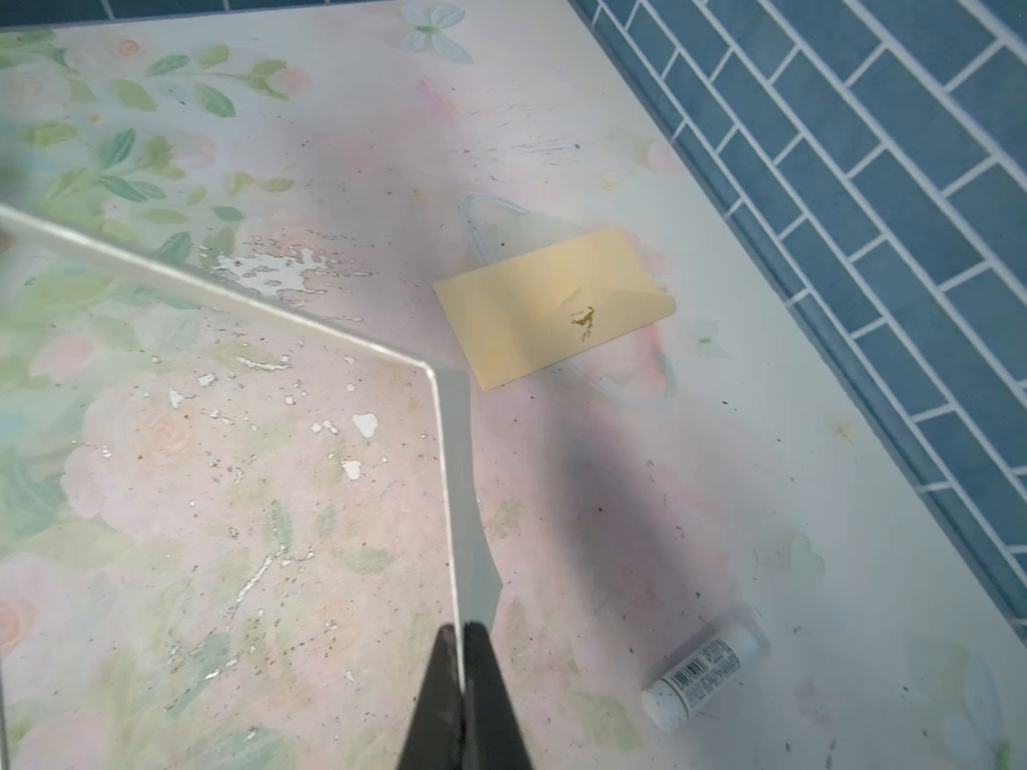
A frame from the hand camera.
Roughly how far is the glue stick @ <729, 652> from the envelope @ <539, 306> in the actual scene, in cm? Reply in plain English.
Answer:
It's about 29.6 centimeters.
Estimate the envelope's real width, not how big it looks in the image. (Unit: cm) Reply in plain English.
Answer:
Best guess: 10.9 centimeters.
What depth would a depth sensor at the camera report for the glue stick, in cm? Reply in plain English.
Answer:
About 31.8 centimeters from the camera.
what is distance of the envelope to the camera
(Unit: cm) Reply in plain English.
Answer:
Its depth is about 42.9 centimeters.
